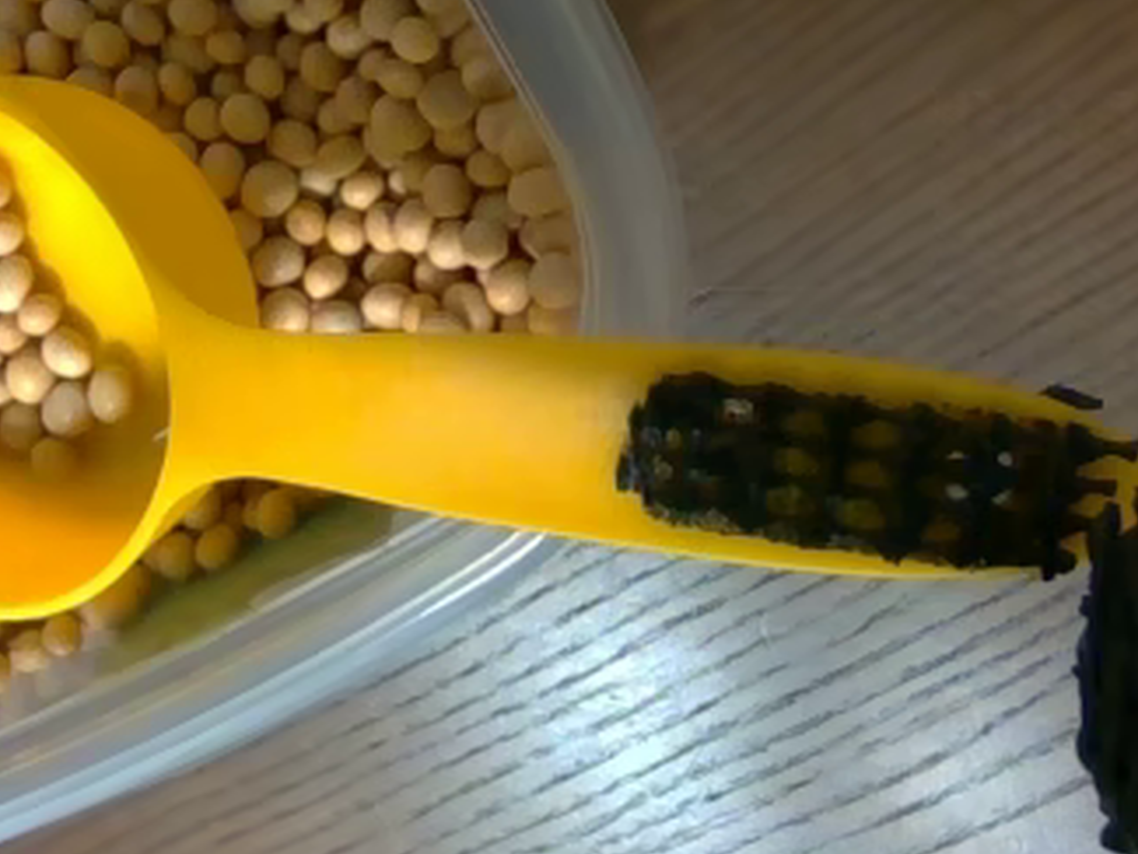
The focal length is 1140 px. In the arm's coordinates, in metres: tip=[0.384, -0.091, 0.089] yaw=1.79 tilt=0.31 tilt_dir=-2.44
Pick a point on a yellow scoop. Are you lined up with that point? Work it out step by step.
Yellow scoop: pixel (442, 425)
Going straight down, the gripper lands at: (517, 541)
Offset right in the picture ≈ -0.007 m
Offset up in the picture ≈ 0.015 m
Picture right, in the arm's axes = (cos(yaw), sin(yaw)) = (cos(1.79), sin(1.79)) = (-0.217, 0.976)
Picture up, in the arm's axes = (-sin(yaw), cos(yaw)) = (-0.976, -0.217)
Move = offset right × picture right + offset up × picture up = -0.007 × (-0.217, 0.976) + 0.015 × (-0.976, -0.217) = (-0.013, -0.010) m
New position = tip + move = (0.384, -0.091) + (-0.013, -0.010) = (0.371, -0.101) m
Distance to move = √((-0.013)² + (-0.010)²) = 0.016 m
Lined up (within 0.02 m)? 0.016 < 0.02, so yes
